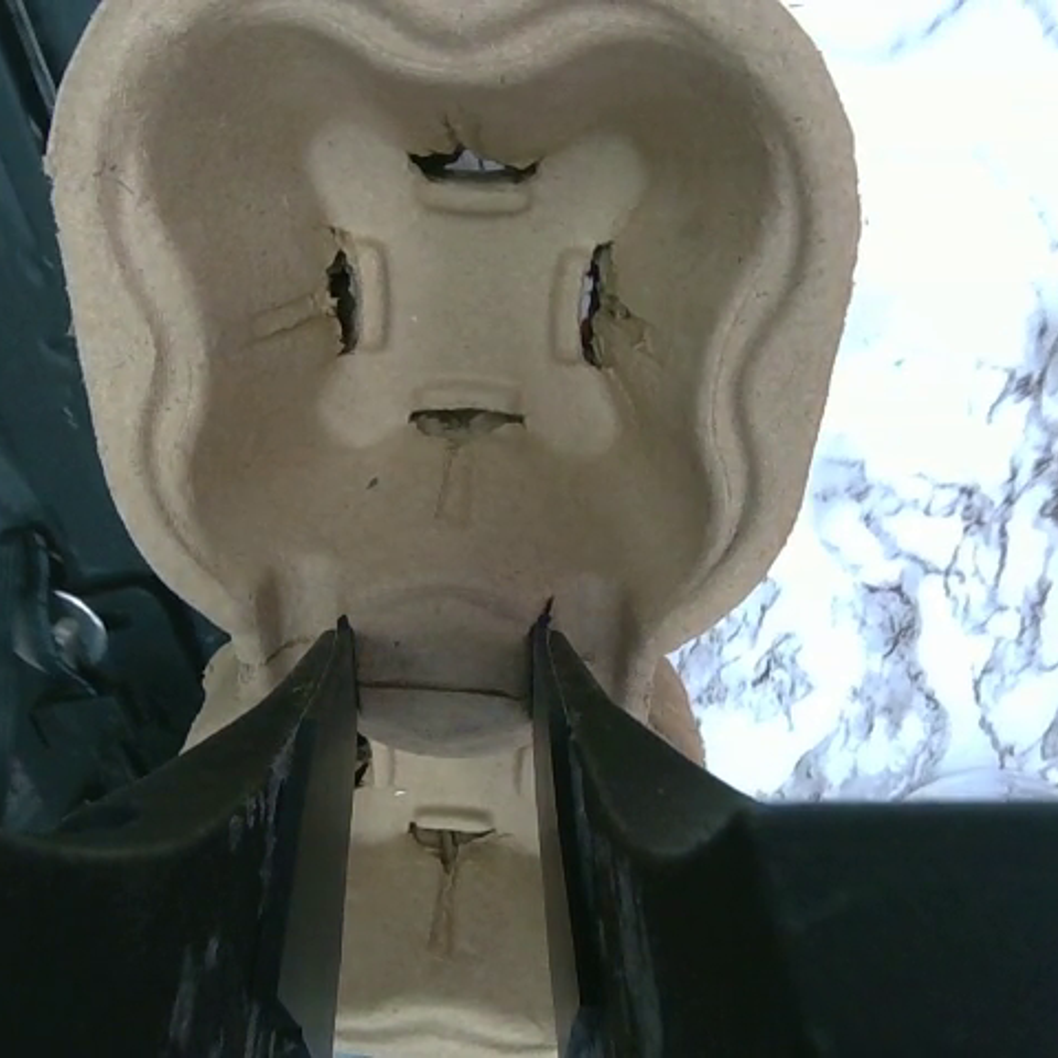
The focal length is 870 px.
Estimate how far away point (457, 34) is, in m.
0.105
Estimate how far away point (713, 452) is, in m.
0.127
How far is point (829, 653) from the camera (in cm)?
25.4
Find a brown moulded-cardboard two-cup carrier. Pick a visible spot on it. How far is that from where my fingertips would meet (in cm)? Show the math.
Where the fingertips would meet: pixel (448, 648), depth ≈ 14.9 cm
Brown moulded-cardboard two-cup carrier: pixel (461, 296), depth ≈ 15.6 cm
Ahead = object depth − fingertip depth = 15.6 − 14.9 = 0.7 cm
Right of the fingertips ≈ 0.2 cm
Down from the fingertips ≈ -6.2 cm
Total distance = √(ahead² + right² + down²) = √(0.7² + 0.2² + (-6.2)²) = 6.2 cm
